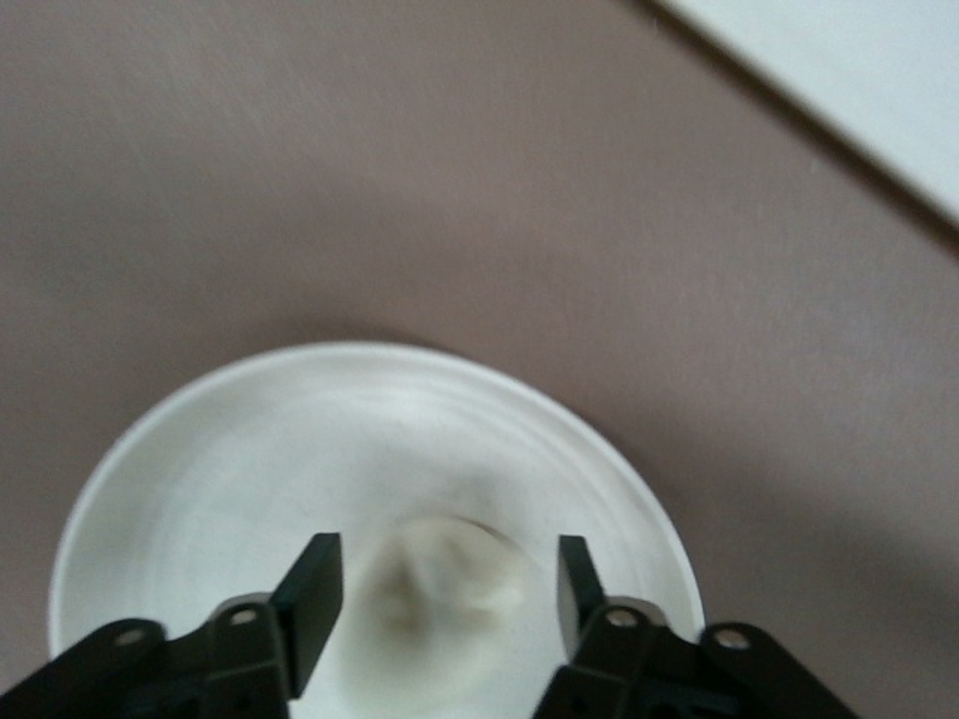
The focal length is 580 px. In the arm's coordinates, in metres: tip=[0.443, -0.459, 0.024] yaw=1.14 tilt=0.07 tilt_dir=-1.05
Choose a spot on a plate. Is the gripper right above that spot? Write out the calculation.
Plate: at (227, 451)
Where the gripper would land: (455, 543)
Error right in the image ≈ -0.070 m
Error up in the image ≈ 0.034 m
Image right, in the arm's axes = (cos(yaw), sin(yaw)) = (cos(1.14), sin(1.14)) = (0.418, 0.909)
Image up, in the arm's axes = (-sin(yaw), cos(yaw)) = (-0.909, 0.418)
Move = error right × image right + error up × image up = -0.070 × (0.418, 0.909) + 0.034 × (-0.909, 0.418) = (-0.060, -0.049) m
Goal = tip + move = (0.443, -0.459) + (-0.060, -0.049) = (0.383, -0.508) m
Distance to move = √((-0.060)² + (-0.049)²) = 0.077 m
Lined up (within 0.02 m)? 0.077 ≥ 0.02, so no
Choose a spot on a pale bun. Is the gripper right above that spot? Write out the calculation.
Pale bun: at (442, 575)
Where the gripper would land: (455, 543)
Error right in the image ≈ -0.004 m
Error up in the image ≈ -0.012 m
Image right, in the arm's axes = (cos(yaw), sin(yaw)) = (cos(1.14), sin(1.14)) = (0.418, 0.909)
Image up, in the arm's axes = (-sin(yaw), cos(yaw)) = (-0.909, 0.418)
Move = error right × image right + error up × image up = -0.004 × (0.418, 0.909) + (-0.012) × (-0.909, 0.418) = (0.009, -0.009) m
Goal = tip + move = (0.443, -0.459) + (0.009, -0.009) = (0.452, -0.468) m
Distance to move = √(0.009² + (-0.009)²) = 0.013 m
Lined up (within 0.02 m)? 0.013 < 0.02, so yes
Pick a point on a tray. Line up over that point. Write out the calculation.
Tray: at (854, 77)
Where the gripper would land: (455, 543)
Error right in the image ≈ 0.115 m
Error up in the image ≈ 0.140 m
Image right, in the arm's axes = (cos(yaw), sin(yaw)) = (cos(1.14), sin(1.14)) = (0.418, 0.909)
Image up, in the arm's axes = (-sin(yaw), cos(yaw)) = (-0.909, 0.418)
Move = error right × image right + error up × image up = 0.115 × (0.418, 0.909) + 0.140 × (-0.909, 0.418) = (-0.079, 0.163) m
Goal = tip + move = (0.443, -0.459) + (-0.079, 0.163) = (0.364, -0.296) m
Distance to move = √((-0.079)² + 0.163²) = 0.181 m
Lined up before moving (within 0.02 m)? 0.181 ≥ 0.02, so no
